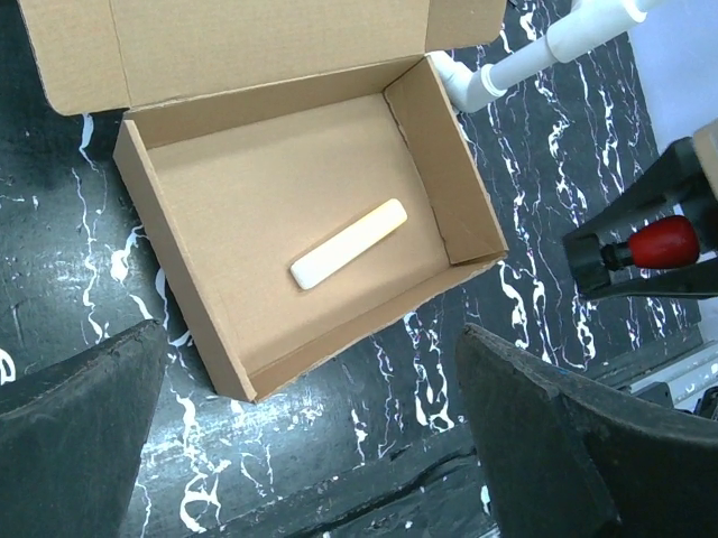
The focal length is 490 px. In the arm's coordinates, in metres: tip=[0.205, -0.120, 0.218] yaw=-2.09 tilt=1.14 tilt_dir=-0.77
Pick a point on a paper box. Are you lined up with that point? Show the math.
Paper box: at (291, 126)
Where the gripper would land, going straight down: (162, 352)
Offset right in the image ~ 0.089 m
Offset up in the image ~ 0.187 m
Image right, in the arm's axes = (cos(yaw), sin(yaw)) = (cos(-2.09), sin(-2.09)) = (-0.496, -0.868)
Image up, in the arm's axes = (-sin(yaw), cos(yaw)) = (0.868, -0.496)
Move = offset right * image right + offset up * image up = 0.089 * (-0.496, -0.868) + 0.187 * (0.868, -0.496) = (0.118, -0.170) m
Goal = tip + move = (0.205, -0.120) + (0.118, -0.170) = (0.323, -0.290) m
Distance to move = sqrt(0.118**2 + (-0.170)**2) = 0.207 m
Lined up (within 0.02 m)? 0.207 >= 0.02, so no
